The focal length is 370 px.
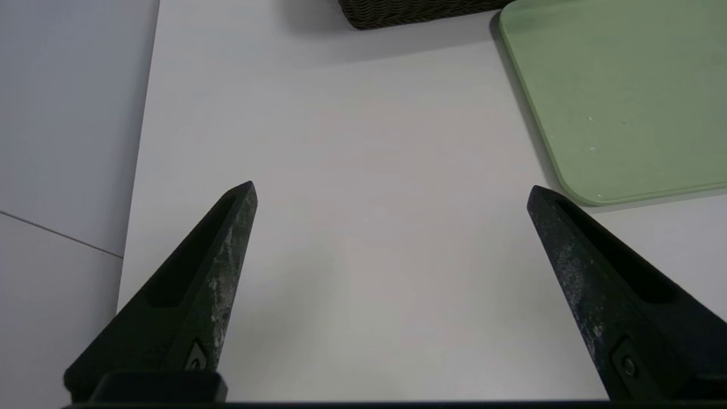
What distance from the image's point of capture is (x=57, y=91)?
324 mm

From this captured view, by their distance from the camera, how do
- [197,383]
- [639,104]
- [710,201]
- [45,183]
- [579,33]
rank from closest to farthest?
1. [197,383]
2. [45,183]
3. [710,201]
4. [639,104]
5. [579,33]

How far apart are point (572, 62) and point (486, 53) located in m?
0.091

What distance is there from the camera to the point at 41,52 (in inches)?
12.40

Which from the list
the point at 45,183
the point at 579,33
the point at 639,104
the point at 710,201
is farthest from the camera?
the point at 579,33

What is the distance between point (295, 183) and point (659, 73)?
1.302 ft

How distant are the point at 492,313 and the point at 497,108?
21.1 cm

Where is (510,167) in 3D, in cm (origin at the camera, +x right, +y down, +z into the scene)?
(14.4, -3.8, 35.6)

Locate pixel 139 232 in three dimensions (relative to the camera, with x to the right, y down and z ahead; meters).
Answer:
(-0.222, 0.026, 0.360)

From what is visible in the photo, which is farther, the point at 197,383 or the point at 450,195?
the point at 450,195

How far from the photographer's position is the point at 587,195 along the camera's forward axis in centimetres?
33.5

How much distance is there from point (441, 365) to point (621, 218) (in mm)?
209

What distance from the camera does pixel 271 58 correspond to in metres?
0.439

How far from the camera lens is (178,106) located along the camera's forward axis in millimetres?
421

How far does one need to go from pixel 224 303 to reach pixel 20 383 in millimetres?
290

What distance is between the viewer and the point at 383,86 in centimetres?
40.8

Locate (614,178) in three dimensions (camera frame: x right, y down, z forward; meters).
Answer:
(0.235, -0.027, 0.340)

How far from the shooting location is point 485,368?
0.289 metres

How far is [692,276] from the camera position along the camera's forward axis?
30.2 cm

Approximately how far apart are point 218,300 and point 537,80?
1.331ft

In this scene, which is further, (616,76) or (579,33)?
(579,33)

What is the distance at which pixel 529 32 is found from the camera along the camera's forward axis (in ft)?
1.368

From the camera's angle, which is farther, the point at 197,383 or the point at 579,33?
the point at 579,33
